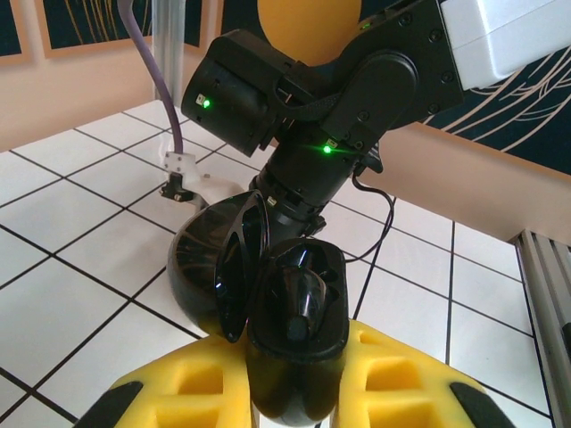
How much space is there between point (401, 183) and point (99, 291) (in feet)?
1.707

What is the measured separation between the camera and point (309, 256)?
97 millimetres

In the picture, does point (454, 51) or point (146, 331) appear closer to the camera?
point (454, 51)

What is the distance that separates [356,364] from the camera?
0.222 feet

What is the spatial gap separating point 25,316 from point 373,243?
0.393 metres

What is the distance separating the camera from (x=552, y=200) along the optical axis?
568mm

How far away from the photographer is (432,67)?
0.612 ft

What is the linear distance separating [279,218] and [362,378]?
0.644 feet

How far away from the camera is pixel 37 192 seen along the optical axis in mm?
421

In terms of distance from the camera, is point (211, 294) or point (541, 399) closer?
point (211, 294)

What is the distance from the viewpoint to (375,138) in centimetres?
20.7

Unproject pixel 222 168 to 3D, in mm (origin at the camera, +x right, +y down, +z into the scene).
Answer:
(-96, -75, 552)

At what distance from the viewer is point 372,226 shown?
0.515 metres

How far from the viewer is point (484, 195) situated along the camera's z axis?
0.606 m

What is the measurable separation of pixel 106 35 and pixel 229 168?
0.296 meters

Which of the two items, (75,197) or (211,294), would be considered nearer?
(211,294)

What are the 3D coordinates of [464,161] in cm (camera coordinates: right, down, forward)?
(30.5, -9.2, 59.2)
